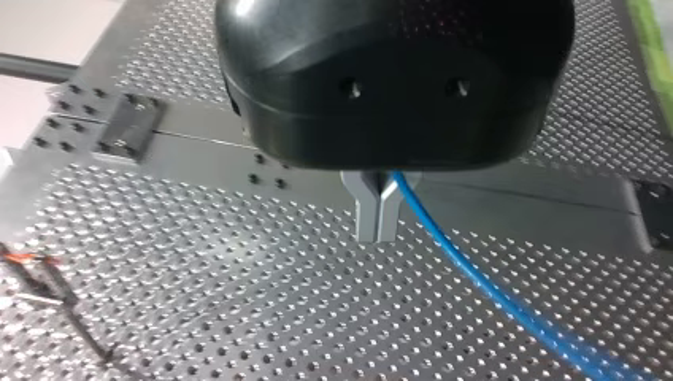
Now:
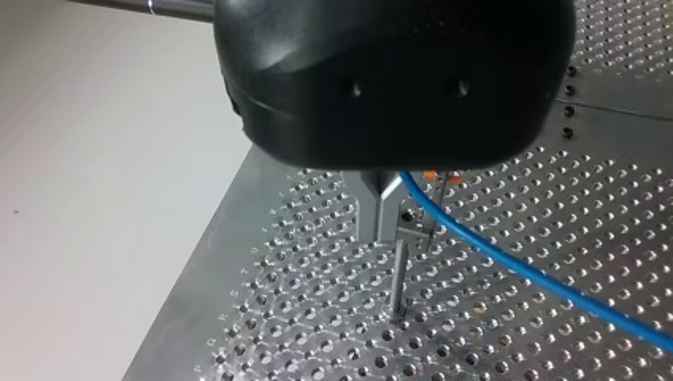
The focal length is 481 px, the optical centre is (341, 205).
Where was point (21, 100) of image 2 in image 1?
out of view
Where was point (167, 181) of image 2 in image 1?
out of view
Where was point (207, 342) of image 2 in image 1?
out of view
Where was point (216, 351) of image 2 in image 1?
out of view
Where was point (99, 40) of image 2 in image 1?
out of view
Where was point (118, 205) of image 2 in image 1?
out of view
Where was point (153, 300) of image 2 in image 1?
out of view
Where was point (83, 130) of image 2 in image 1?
out of view
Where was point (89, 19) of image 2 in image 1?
out of view
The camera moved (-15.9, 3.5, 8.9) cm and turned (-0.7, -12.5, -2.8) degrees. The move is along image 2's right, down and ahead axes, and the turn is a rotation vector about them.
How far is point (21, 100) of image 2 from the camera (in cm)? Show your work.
Match in image 1: out of view, so can't triangulate
Depth ≈ 59.5 cm
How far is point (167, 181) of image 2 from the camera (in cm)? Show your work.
Match in image 1: out of view, so can't triangulate
Depth ≈ 50.6 cm
